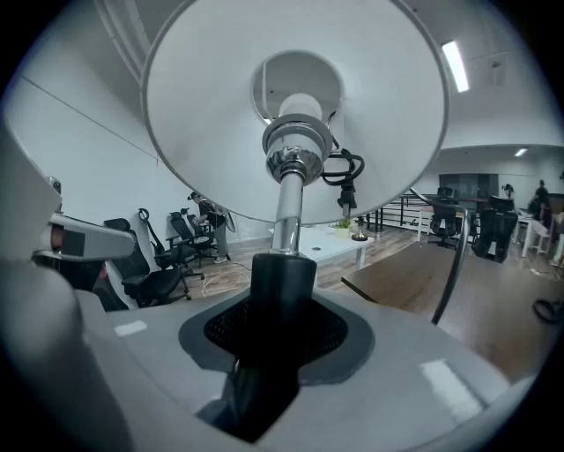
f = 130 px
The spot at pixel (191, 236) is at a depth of 2.45 m.
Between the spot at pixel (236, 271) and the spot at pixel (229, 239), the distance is 1.70 m.
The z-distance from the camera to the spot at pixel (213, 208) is 2.32 m.
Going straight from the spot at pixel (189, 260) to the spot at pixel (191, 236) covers 0.52 m.
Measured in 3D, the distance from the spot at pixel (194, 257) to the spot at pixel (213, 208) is 1.16 m.
